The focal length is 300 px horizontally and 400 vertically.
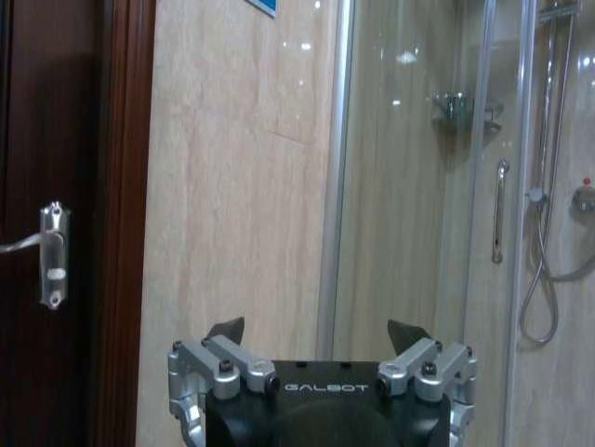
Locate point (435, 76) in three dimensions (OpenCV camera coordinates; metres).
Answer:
(0.310, -0.259, 0.696)

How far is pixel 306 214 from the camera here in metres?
0.826

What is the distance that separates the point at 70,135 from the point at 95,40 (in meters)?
0.137

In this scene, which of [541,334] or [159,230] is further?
[541,334]

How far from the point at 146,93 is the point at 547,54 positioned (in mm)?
1401

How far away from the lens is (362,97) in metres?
0.847

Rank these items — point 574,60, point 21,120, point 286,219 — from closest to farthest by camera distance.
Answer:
1. point 21,120
2. point 286,219
3. point 574,60

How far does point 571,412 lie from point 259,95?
1290 mm

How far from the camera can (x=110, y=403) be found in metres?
0.517

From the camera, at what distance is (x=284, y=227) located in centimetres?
77.8

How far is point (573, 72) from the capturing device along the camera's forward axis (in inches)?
43.73

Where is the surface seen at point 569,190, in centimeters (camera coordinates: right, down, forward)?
(98.7, -10.1, 111.1)

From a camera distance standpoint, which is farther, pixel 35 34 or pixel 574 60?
pixel 574 60

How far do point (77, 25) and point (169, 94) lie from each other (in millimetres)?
178

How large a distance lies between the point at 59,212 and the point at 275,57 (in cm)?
50.5

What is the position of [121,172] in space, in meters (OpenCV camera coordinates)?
(-0.304, -0.069, 0.515)

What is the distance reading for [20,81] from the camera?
507 mm

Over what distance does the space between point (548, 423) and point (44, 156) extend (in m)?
1.549

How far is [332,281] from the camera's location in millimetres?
847

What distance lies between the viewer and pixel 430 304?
26.39 inches

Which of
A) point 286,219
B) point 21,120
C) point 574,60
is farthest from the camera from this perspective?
point 574,60

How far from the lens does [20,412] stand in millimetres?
527

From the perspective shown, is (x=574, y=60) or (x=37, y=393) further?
(x=574, y=60)
